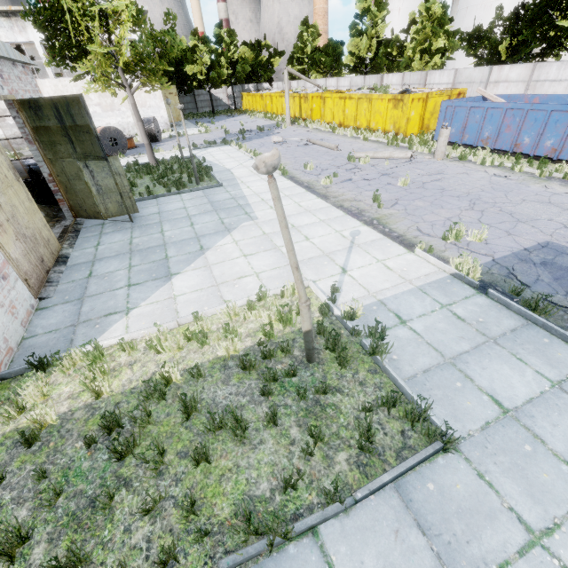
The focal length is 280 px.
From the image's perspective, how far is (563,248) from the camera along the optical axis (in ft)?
23.4

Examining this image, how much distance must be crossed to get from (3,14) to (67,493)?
3707 cm

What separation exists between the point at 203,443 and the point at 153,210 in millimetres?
9996

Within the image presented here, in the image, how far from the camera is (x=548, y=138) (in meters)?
12.8

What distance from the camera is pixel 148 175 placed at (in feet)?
53.3

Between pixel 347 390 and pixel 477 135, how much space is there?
17583 millimetres

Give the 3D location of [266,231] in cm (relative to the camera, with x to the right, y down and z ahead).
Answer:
(-56, -170, 912)

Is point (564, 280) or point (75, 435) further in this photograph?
point (564, 280)

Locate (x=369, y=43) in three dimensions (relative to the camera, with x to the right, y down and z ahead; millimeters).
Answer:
(9598, -27004, 31828)

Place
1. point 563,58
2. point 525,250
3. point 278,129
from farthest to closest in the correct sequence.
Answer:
point 563,58
point 278,129
point 525,250

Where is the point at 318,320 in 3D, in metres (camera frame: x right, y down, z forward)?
(0.64, 0.69, 5.34)

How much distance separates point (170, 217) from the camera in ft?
34.9

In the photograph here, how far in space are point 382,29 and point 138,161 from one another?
30356 mm

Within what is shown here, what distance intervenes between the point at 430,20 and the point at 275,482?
3524 cm

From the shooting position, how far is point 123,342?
5008 millimetres

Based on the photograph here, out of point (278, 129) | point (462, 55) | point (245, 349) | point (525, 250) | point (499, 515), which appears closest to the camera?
point (499, 515)

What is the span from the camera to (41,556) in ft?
9.82

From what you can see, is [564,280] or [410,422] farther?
[564,280]

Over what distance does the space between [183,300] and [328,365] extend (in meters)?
3.62

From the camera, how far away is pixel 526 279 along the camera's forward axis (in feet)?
20.3

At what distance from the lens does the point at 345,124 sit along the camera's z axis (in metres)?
25.1

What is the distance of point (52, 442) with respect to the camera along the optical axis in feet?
13.0
